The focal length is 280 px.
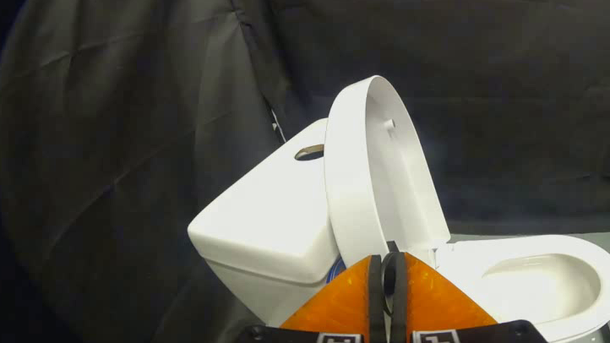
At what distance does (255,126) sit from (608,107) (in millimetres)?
1439

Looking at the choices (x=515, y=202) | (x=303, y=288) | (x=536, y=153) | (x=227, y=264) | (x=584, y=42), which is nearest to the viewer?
(x=303, y=288)

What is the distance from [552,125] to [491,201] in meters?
0.465

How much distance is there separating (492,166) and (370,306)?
106.9 cm

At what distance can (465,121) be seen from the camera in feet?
2.793

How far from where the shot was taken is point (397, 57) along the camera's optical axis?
32.78 inches

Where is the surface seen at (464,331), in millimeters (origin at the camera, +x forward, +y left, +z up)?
(62, -43, -60)

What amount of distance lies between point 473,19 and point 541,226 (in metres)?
1.126

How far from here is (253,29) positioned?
969 mm

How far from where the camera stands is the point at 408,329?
0.251ft

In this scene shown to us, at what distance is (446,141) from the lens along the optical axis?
0.928 m

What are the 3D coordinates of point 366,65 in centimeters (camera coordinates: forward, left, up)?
(89.8, -20.0, 43.1)

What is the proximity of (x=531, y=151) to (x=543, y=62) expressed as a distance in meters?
0.405

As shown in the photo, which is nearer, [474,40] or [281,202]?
[281,202]

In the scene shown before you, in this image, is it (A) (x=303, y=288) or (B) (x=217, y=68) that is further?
(B) (x=217, y=68)

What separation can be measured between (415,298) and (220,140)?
101.3cm

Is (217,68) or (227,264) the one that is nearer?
(227,264)

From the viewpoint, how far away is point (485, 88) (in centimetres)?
75.3

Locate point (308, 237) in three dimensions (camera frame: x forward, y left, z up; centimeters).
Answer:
(20.1, -0.1, -5.6)

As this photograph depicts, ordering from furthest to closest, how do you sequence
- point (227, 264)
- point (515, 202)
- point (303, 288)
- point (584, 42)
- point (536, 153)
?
1. point (515, 202)
2. point (536, 153)
3. point (584, 42)
4. point (227, 264)
5. point (303, 288)

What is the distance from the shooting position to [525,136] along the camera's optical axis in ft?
2.544

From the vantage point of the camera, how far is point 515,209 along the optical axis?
3.143ft

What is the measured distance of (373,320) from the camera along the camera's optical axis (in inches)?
3.35
